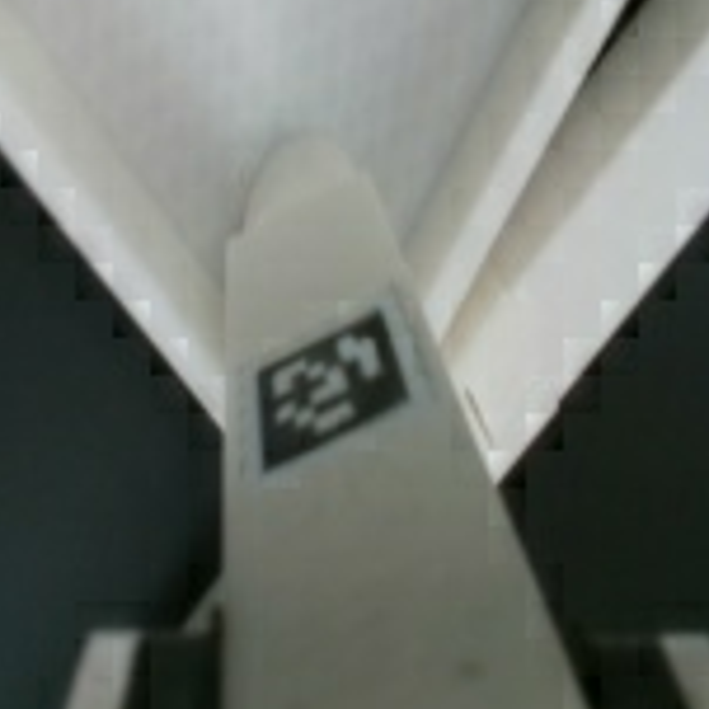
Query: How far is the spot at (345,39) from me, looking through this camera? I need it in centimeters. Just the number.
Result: 17.6
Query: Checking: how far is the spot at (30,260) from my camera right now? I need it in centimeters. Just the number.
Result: 18.3
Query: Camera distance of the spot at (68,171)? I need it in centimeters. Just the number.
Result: 15.4
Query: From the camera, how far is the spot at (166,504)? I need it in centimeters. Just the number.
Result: 20.1
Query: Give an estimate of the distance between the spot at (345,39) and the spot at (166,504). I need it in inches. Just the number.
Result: 3.4
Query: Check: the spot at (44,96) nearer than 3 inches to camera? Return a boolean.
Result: false
